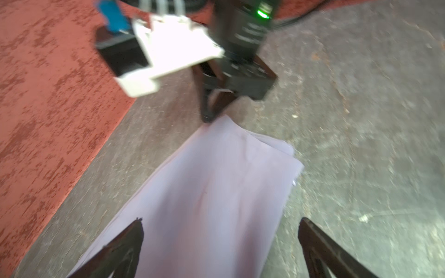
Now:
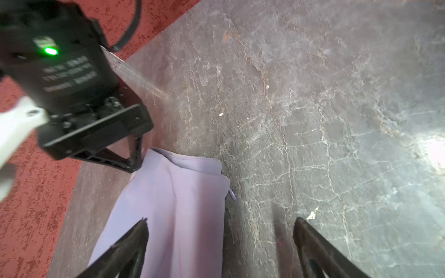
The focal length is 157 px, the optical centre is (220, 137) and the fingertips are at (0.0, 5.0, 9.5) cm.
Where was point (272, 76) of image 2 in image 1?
[354, 104]
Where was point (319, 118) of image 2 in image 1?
[391, 152]
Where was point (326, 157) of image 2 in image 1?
[389, 182]
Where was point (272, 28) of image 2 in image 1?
[363, 67]
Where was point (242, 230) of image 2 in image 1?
[295, 209]
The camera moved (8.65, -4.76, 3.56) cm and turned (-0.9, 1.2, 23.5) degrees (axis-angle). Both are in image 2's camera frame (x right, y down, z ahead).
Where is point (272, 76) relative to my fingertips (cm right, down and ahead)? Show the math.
Match in image 1: (354, 104)
Lens distortion: small
With the camera's turn undone = (354, 104) rotated by (0.9, -1.2, -23.5) degrees = (325, 52)
Disparity in x = 325 - 272 = 53 px
Pixels from centre = 325 - 220 = 105 px
Depth = (focal length × move right - pixels from centre × move ahead) / disparity = (157 × 8.65 - 105 × 3.56) / 53 = (1358.05 - 373.8) / 53 = 984.25 / 53 = 18.6 cm
Right of the camera ≈ 6.2 cm
Down from the camera ≈ -6.9 cm
Offset = (right, down, depth) - fingertips = (6.2, -6.9, 18.6) - (0.0, 5.0, 9.5) = (6.2, -11.9, 9.1) cm
Between the fingers? no
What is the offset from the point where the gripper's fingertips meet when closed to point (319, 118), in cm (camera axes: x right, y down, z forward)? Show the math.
Match in image 1: (391, 152)
Lens distortion: small
With the camera's turn undone = (391, 152) rotated by (0.9, -1.2, -23.5) degrees = (376, 82)
Disparity in x = 376 - 319 = 57 px
Pixels from centre = 376 - 220 = 156 px
Depth = (focal length × move right - pixels from centre × move ahead) / disparity = (157 × 8.65 - 156 × 3.56) / 57 = (1358.05 - 555.36) / 57 = 802.69 / 57 = 14.1 cm
Right of the camera = (x - centre x) × depth / focal length = (319 - 220) × 14.1 / 157 = 8.9 cm
Down from the camera = (y - centre y) × depth / focal length = (118 - 137) × 14.1 / 157 = -1.7 cm
Offset = (right, down, depth) - fingertips = (8.9, -1.7, 14.1) - (0.0, 5.0, 9.5) = (8.9, -6.7, 4.6) cm
Between the fingers? no
